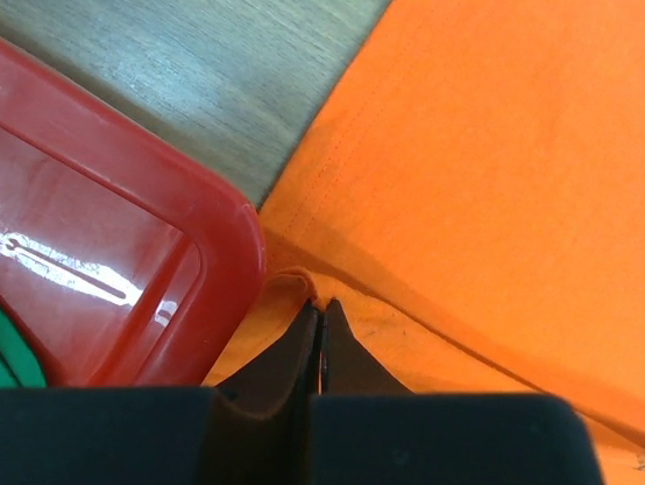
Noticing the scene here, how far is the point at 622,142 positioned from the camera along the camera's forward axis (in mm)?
203

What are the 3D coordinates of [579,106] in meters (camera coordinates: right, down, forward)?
(0.112, -0.059, 0.195)

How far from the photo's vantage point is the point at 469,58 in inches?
7.12

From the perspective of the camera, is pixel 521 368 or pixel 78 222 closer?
pixel 78 222

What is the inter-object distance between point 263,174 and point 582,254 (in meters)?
0.154

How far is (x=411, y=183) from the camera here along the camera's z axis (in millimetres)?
187

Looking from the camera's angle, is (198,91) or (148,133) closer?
(148,133)

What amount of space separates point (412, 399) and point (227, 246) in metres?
0.073

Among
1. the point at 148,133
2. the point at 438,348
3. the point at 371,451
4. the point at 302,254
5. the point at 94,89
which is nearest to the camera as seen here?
the point at 371,451

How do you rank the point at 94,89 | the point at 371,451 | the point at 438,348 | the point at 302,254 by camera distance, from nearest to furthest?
the point at 371,451
the point at 94,89
the point at 302,254
the point at 438,348

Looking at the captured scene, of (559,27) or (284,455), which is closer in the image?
(284,455)

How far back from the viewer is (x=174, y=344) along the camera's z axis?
10.6cm

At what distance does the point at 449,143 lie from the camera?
0.613ft

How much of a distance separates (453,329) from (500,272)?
0.110ft

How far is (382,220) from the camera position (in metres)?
0.189

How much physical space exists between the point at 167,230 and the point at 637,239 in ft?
0.712

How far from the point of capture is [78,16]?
0.154 m

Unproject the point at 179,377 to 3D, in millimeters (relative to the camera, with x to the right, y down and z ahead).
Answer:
(-34, 32, 108)

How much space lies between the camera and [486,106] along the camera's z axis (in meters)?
0.186

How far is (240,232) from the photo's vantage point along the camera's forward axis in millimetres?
99

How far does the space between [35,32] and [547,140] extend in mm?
198

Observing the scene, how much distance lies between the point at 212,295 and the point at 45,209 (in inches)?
3.85

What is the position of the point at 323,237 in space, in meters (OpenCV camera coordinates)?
(0.000, -0.002, 0.185)
